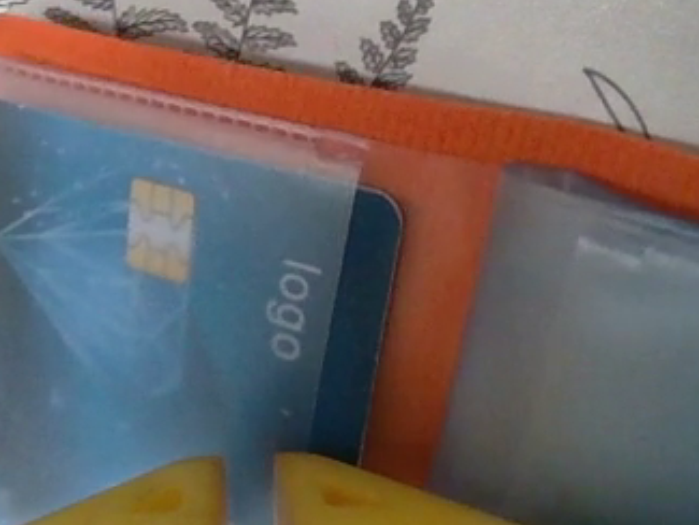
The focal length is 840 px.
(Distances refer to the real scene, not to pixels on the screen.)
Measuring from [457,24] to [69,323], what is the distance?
62 millimetres

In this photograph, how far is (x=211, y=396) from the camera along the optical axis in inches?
3.99

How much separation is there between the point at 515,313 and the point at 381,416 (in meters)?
0.020

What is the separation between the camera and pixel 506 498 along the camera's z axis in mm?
91

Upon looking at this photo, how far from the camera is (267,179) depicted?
9.1cm

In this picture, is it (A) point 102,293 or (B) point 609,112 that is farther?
(A) point 102,293

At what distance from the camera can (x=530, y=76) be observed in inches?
3.26

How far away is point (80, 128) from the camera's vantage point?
0.325 feet

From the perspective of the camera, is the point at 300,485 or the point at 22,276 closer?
the point at 300,485

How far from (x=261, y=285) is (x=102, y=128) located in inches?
1.08

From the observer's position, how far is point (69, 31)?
100 millimetres

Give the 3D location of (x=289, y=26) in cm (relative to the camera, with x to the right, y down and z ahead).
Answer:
(-0.7, -2.6, 9.2)

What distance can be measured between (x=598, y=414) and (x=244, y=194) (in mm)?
42

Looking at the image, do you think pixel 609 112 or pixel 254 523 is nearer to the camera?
pixel 609 112

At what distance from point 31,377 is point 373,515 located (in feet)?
0.189

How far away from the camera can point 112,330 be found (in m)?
0.105

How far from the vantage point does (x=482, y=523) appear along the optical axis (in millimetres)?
77

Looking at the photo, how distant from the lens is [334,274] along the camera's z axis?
9.1 centimetres

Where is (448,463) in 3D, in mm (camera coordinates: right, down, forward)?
(10, 21, 93)

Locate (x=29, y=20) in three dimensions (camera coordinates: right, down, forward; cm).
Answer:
(-4.2, -3.1, 10.3)

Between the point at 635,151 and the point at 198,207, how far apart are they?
0.151ft
